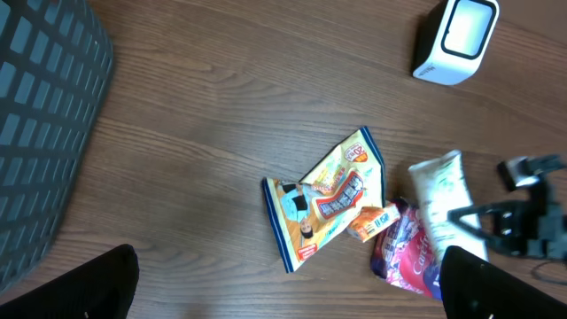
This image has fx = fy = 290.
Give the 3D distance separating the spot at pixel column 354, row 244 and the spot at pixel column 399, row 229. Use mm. Best guess: 77 mm.
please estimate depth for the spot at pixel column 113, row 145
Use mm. The camera is 420 mm from the spot at pixel column 113, row 145.
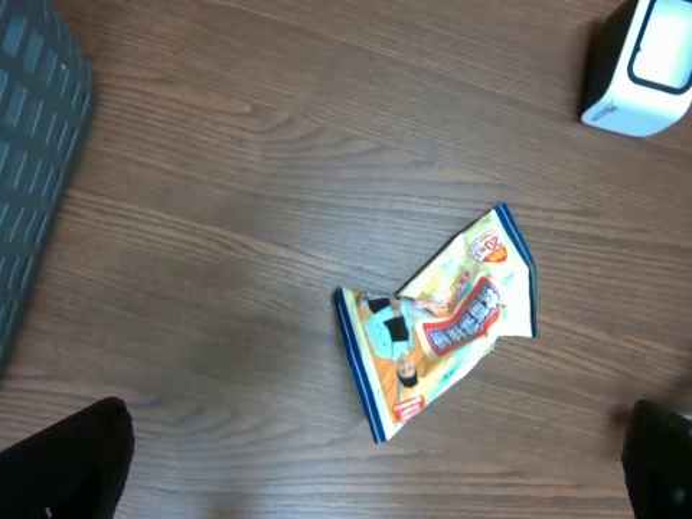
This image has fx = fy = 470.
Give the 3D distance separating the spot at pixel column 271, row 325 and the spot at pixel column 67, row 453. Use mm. Best guess: 368 mm.
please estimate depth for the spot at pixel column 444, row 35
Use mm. The camera is 476 mm from the spot at pixel column 444, row 35.
